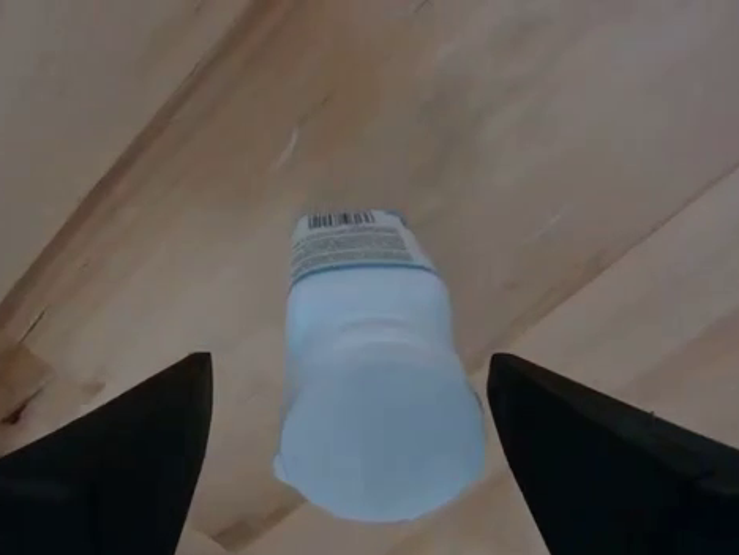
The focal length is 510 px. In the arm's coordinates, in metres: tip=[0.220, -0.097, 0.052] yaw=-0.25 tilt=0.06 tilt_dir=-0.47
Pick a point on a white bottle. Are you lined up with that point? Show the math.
White bottle: at (379, 457)
Where the gripper would land: (358, 378)
Offset right in the image ≈ 0.002 m
Offset up in the image ≈ -0.008 m
Image right, in the arm's axes = (cos(yaw), sin(yaw)) = (cos(-0.25), sin(-0.25)) = (0.969, -0.247)
Image up, in the arm's axes = (-sin(yaw), cos(yaw)) = (0.247, 0.969)
Move = offset right × image right + offset up × image up = 0.002 × (0.969, -0.247) + (-0.008) × (0.247, 0.969) = (0.000, -0.008) m
Goal = tip + move = (0.220, -0.097) + (0.000, -0.008) = (0.220, -0.105) m
Distance to move = √(0.000² + (-0.008)²) = 0.008 m
Lined up (within 0.02 m)? 0.008 < 0.02, so yes
